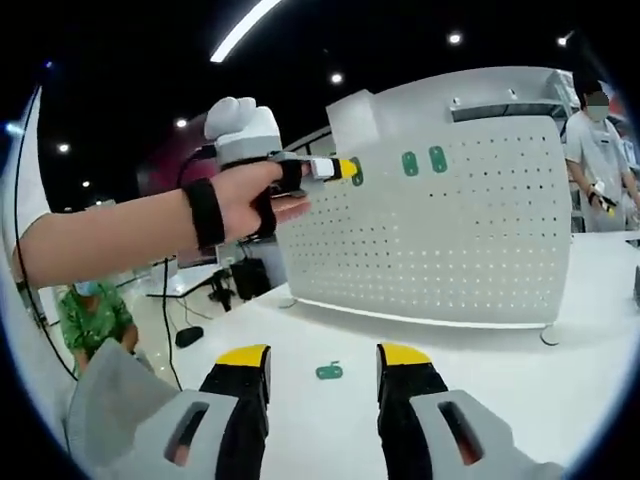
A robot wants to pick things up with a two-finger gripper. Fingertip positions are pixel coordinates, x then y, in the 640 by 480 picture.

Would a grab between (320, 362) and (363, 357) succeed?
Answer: No

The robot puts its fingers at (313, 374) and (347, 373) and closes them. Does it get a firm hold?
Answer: Yes

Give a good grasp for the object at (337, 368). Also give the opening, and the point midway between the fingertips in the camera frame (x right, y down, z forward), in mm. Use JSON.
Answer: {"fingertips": [[307, 376], [353, 371]], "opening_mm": 76, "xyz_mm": [11, 210, 305]}

